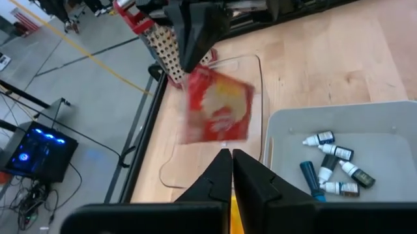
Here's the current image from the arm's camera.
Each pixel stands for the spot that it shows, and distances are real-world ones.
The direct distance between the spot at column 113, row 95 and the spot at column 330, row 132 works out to 2.62 meters.
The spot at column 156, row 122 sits 0.59 meters from the camera.
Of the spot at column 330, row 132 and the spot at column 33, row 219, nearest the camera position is the spot at column 330, row 132.
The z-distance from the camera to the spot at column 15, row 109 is 3.02 meters.
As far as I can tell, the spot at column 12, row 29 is 5.28 meters from the camera.
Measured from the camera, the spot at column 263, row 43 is 0.55 meters away.
